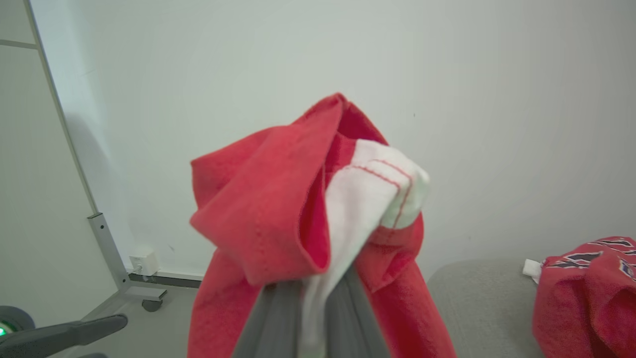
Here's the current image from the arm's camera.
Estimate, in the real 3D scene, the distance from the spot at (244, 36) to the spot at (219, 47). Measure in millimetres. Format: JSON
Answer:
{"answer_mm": 81}
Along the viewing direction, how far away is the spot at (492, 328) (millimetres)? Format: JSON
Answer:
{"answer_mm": 300}
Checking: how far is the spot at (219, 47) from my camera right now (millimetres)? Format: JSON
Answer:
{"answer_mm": 639}
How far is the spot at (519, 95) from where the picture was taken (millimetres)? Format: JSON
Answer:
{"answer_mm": 510}
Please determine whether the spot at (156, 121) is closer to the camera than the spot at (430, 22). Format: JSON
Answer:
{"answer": false}
